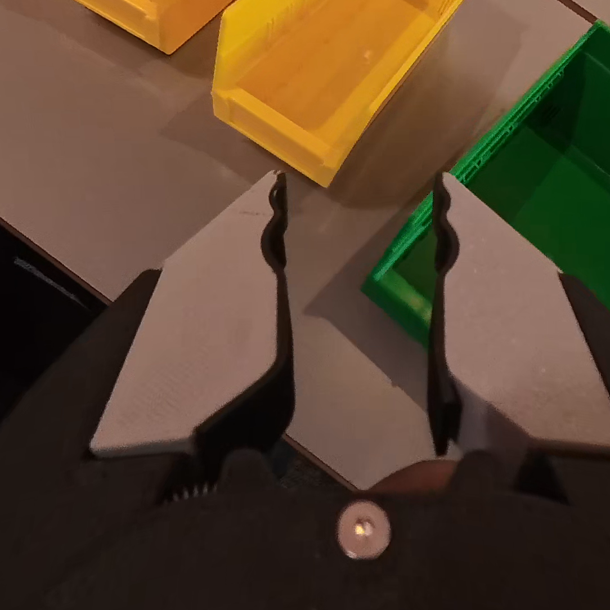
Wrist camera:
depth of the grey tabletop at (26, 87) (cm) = 32.2
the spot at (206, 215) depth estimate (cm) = 31.8
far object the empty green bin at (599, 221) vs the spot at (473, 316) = empty green bin at (599, 221)
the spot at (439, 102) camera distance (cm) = 38.5
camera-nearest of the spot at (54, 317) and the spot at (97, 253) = spot at (97, 253)
